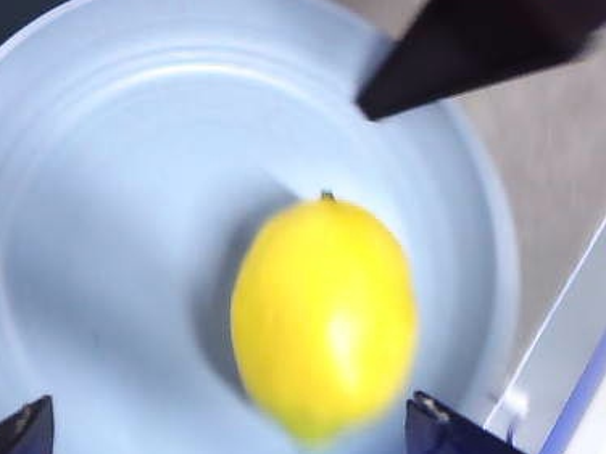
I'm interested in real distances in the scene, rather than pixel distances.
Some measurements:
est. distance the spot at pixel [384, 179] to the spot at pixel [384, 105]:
4.0 centimeters
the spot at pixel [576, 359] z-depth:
38.3 centimeters
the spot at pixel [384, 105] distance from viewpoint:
26.8 centimeters
